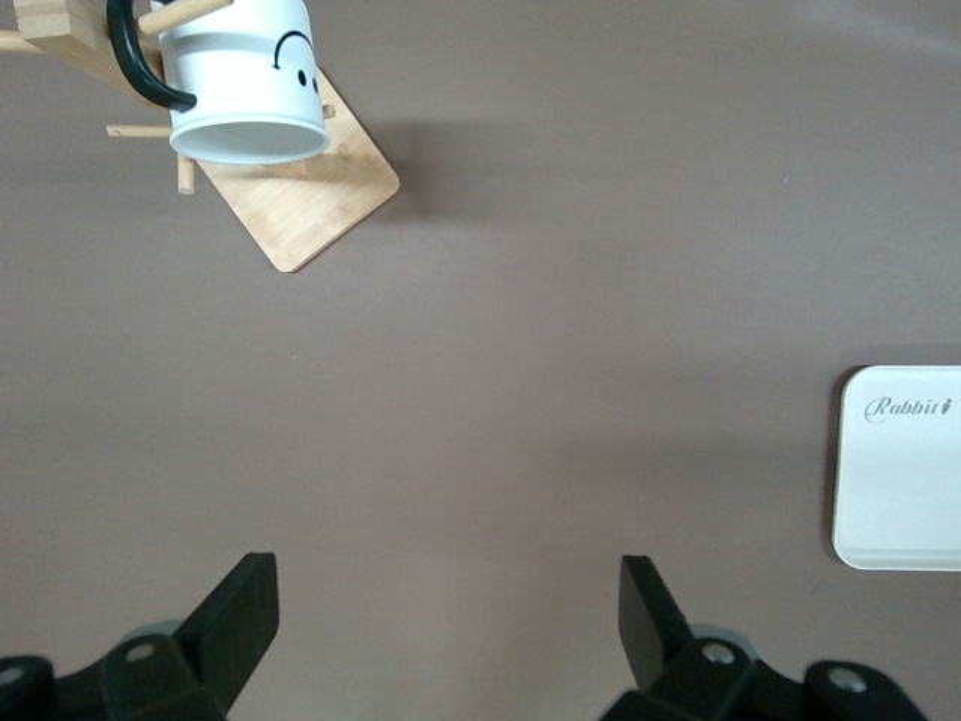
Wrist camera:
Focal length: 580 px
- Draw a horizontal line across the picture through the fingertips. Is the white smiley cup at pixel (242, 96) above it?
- yes
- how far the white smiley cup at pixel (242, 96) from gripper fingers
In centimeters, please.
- 29.3 cm
